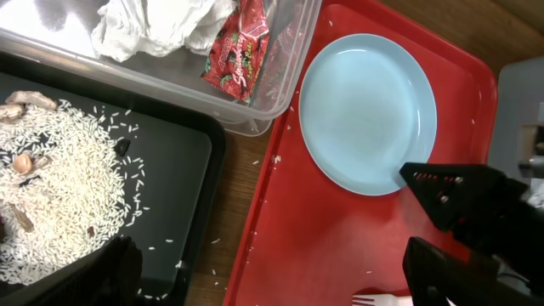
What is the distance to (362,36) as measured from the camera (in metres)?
0.32

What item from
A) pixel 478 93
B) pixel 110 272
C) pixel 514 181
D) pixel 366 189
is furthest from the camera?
pixel 478 93

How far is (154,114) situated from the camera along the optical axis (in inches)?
10.12

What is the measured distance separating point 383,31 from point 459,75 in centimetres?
13.3

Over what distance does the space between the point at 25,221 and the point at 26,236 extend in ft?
0.04

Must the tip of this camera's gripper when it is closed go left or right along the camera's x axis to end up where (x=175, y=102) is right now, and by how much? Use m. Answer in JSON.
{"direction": "left", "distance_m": 0.082}

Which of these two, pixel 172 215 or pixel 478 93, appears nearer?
pixel 172 215

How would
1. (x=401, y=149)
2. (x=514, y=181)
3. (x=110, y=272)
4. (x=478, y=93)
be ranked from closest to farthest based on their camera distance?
(x=110, y=272) < (x=514, y=181) < (x=401, y=149) < (x=478, y=93)

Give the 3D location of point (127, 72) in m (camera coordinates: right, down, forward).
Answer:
(-0.099, -0.055, 0.186)

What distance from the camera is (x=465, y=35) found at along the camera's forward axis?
39.1 centimetres

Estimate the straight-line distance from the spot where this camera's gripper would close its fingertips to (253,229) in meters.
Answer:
0.20

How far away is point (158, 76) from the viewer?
0.26m

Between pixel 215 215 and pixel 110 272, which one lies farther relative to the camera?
pixel 215 215

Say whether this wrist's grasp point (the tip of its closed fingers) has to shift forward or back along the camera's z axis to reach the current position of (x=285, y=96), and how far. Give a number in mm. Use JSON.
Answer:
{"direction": "forward", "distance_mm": 96}

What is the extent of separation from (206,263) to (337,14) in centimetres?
31.4

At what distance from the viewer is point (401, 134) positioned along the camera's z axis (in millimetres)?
345

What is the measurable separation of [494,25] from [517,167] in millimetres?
218

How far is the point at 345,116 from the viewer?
1.059 ft

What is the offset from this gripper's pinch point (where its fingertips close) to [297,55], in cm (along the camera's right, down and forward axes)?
(1.8, -10.3, 10.0)

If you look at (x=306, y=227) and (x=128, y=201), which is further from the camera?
(x=306, y=227)

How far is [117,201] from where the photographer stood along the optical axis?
0.25 metres

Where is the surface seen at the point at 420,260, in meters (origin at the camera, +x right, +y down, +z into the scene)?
(0.046, 0.033, 0.085)

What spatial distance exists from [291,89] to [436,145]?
26.8cm

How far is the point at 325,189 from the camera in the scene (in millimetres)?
313

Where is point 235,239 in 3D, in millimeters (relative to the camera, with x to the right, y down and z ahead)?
(-38, 87, 283)

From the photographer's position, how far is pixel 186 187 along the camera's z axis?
0.27 metres

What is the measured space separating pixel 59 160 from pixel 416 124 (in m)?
0.38
